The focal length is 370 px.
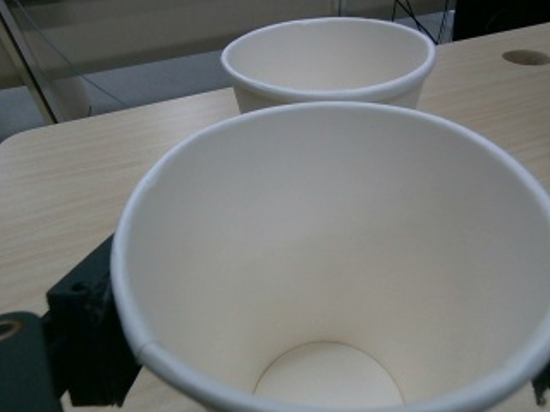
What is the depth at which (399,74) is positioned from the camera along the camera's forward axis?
0.558ft

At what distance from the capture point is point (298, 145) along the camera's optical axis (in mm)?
103

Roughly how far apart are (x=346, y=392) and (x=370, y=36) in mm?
158

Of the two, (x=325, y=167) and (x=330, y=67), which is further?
(x=330, y=67)

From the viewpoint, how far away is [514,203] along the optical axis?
0.074 meters

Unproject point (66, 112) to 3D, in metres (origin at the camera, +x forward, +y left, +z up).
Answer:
(1.430, 0.786, 0.354)

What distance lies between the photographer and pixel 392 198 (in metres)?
0.102

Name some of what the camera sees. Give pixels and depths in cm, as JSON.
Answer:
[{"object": "held cup", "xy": [346, 258], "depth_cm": 12.4}]

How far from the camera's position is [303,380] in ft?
0.470

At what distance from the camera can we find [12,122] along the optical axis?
1.763 meters

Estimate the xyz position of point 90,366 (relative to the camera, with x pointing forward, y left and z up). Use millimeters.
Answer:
(69, 33, -29)

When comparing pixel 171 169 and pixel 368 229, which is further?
pixel 368 229

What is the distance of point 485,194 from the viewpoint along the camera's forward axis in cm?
8.1

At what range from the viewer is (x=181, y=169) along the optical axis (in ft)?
0.288

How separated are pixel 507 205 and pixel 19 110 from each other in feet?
7.416

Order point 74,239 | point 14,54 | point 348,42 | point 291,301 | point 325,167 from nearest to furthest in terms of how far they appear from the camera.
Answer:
point 325,167
point 291,301
point 348,42
point 74,239
point 14,54

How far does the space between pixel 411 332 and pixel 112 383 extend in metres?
0.084

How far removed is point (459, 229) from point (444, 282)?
15 millimetres
